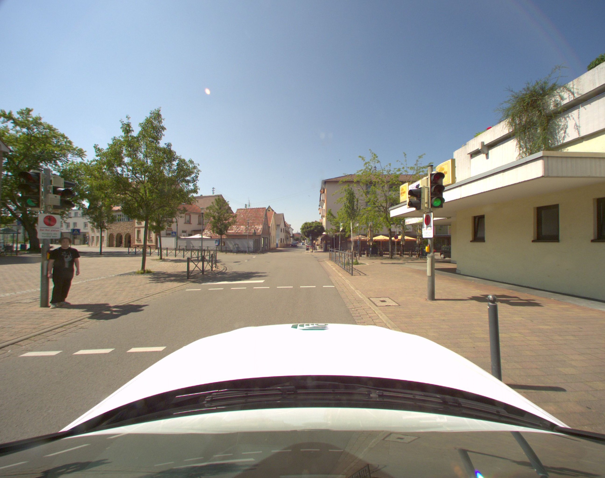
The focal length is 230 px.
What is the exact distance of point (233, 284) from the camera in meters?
8.45

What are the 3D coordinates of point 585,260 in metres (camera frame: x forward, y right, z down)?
(5.47, 6.73, 0.55)

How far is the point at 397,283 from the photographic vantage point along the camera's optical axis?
746 cm

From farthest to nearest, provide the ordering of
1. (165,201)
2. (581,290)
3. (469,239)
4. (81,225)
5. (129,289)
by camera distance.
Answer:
(81,225) → (165,201) → (469,239) → (129,289) → (581,290)

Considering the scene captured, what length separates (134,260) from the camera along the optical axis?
63.3ft

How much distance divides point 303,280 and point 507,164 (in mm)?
6784

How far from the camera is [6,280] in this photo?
8.66 meters

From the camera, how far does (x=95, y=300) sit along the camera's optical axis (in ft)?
19.9

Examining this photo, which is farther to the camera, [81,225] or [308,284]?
[81,225]

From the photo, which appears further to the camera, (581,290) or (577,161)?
(581,290)

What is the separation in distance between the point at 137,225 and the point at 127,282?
41.4m

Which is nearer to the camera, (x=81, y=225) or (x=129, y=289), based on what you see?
(x=129, y=289)

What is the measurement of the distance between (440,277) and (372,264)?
5432 millimetres

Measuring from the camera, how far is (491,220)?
8.06m

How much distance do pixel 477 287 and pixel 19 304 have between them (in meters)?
12.1

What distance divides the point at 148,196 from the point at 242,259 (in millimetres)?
11533

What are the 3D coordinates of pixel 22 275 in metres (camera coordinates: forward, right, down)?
(10.12, -12.71, 1.67)

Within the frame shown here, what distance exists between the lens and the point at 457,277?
8351 millimetres

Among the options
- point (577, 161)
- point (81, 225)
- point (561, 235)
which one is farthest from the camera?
point (81, 225)

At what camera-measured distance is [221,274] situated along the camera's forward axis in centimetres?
1172

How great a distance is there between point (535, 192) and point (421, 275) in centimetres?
418

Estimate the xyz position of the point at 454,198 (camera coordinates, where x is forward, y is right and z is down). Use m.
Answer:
(7.00, 4.58, -1.19)

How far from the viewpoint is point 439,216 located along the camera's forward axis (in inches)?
467
